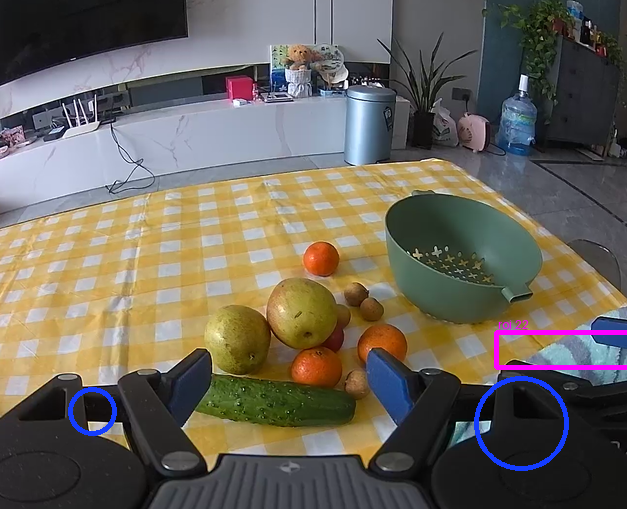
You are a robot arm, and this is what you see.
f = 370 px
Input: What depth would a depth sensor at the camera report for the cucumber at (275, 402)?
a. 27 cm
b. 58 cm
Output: a.
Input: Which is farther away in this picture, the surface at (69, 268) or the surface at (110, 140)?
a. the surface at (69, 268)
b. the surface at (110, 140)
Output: b.
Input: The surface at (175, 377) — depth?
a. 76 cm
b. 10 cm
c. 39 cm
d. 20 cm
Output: b.
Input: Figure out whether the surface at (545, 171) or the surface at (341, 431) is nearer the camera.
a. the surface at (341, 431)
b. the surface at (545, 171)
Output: a.
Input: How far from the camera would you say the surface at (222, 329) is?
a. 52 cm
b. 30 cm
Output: b.
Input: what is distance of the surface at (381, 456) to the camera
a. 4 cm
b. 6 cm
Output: b.
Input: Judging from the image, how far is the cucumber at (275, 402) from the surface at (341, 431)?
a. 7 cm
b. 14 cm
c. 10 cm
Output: a.
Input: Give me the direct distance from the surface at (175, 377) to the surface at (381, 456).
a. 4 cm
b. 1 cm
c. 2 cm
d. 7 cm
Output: d.
